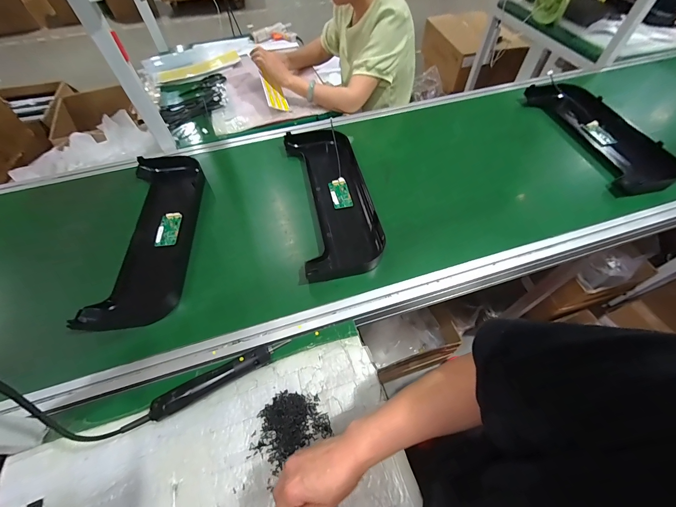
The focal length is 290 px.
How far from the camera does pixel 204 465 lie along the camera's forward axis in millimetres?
443

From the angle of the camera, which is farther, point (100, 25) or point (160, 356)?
point (100, 25)

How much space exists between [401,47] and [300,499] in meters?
1.116

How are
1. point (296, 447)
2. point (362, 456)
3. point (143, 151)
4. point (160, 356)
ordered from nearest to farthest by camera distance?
point (362, 456)
point (296, 447)
point (160, 356)
point (143, 151)

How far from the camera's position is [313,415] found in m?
0.478

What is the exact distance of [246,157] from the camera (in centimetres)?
85.1

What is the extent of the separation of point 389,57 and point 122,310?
100.1 cm

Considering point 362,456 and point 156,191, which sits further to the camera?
point 156,191

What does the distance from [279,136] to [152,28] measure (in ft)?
3.154

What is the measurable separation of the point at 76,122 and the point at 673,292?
353.1 cm

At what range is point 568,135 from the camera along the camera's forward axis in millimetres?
885

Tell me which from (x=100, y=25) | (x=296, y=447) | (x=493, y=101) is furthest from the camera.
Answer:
(x=493, y=101)

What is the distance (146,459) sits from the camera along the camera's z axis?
1.470 feet

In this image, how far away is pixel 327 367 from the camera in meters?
0.525

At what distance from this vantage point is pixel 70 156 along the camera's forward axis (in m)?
1.254

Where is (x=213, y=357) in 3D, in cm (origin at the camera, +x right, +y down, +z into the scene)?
(-23.7, 19.7, 54.8)

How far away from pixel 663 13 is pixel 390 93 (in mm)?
1310

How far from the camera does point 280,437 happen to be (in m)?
0.461

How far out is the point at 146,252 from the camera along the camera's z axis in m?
0.668

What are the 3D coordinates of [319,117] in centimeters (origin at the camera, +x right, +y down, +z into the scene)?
(-6.2, -46.4, 98.4)

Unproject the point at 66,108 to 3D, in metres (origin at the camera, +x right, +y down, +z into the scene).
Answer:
(-1.913, -1.022, 2.034)

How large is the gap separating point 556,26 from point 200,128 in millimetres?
1654
